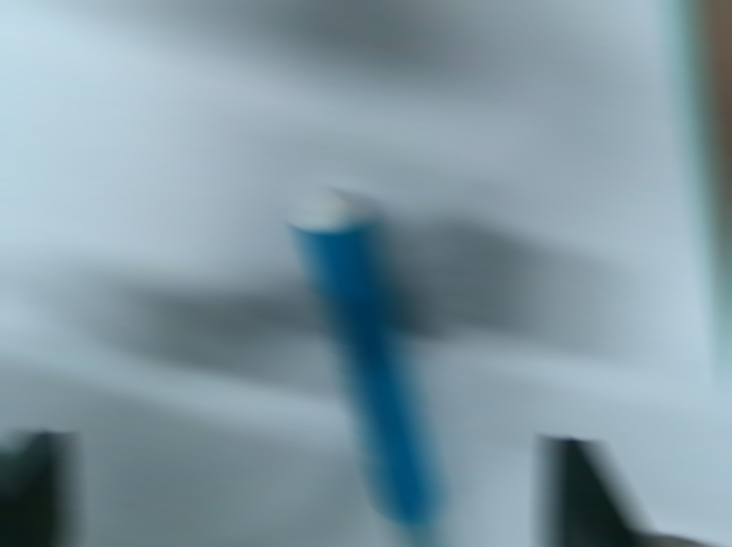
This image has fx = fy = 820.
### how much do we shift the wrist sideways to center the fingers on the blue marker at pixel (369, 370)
The left/right displacement of the blue marker at pixel (369, 370) relative to the tool tip is 11 mm right.

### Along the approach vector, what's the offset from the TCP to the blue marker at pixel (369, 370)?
The remaining forward travel before the fingers are even with the blue marker at pixel (369, 370) is 57 mm.

